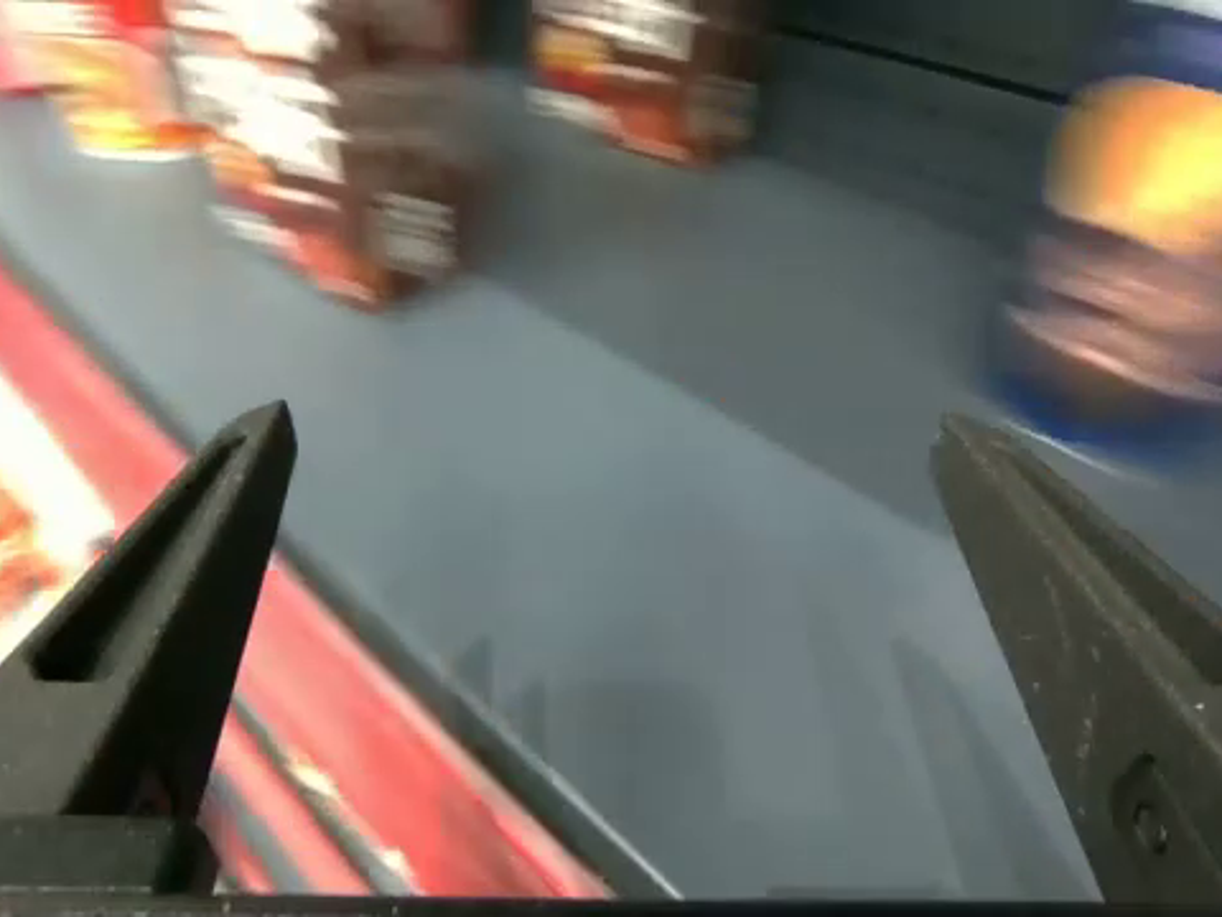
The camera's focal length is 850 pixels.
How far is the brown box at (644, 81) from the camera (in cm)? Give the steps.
True span: about 10.6 cm
Edges: (538, 81), (754, 81)
Span in pixels = 754 - 538 = 216 px
Depth = focal length * true span / span in pixels = 850 * 10.6 / 216 = 41.7 cm
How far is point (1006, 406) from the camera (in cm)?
28.1
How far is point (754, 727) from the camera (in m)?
0.20
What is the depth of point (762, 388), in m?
0.29
